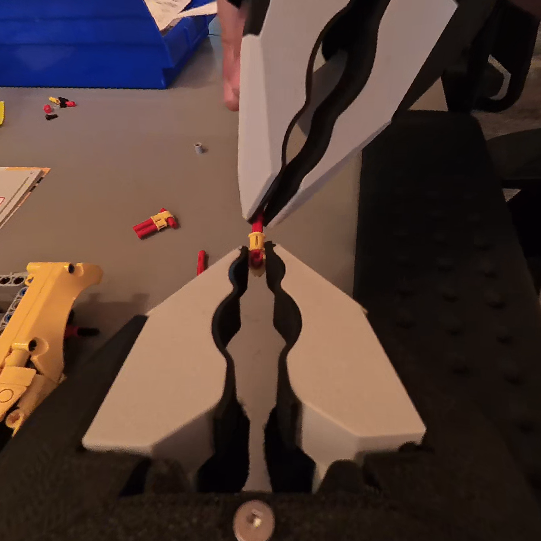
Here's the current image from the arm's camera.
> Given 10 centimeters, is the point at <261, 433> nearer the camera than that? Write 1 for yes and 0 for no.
0
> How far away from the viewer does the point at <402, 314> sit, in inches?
7.5 inches
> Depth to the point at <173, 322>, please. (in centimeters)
9.1 centimeters
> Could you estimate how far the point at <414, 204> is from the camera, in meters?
0.248 meters
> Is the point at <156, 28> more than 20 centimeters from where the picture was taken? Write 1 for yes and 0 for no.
1
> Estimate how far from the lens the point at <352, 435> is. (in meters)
0.065 meters
